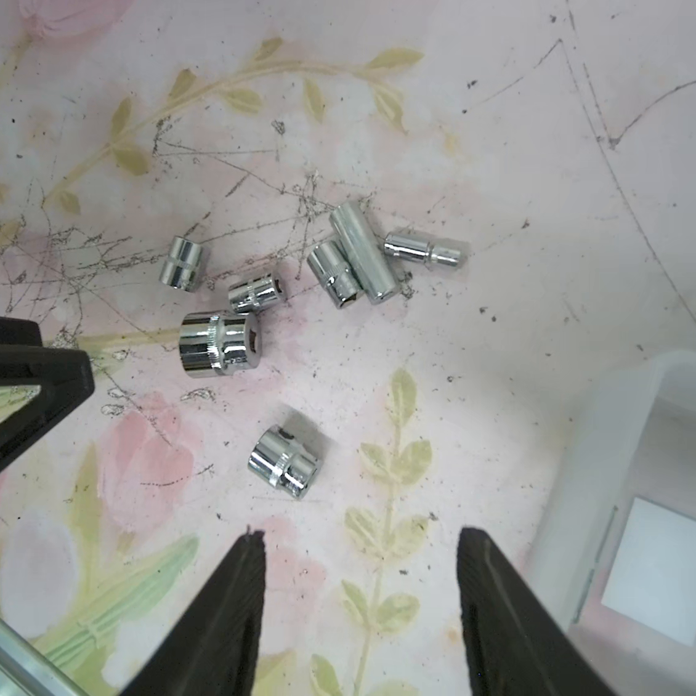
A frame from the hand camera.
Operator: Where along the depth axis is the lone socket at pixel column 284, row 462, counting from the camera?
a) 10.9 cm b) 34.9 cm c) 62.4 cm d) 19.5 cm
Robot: d
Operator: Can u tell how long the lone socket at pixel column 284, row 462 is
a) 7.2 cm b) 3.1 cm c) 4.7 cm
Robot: b
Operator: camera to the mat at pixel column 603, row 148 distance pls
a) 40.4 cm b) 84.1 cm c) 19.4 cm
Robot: c
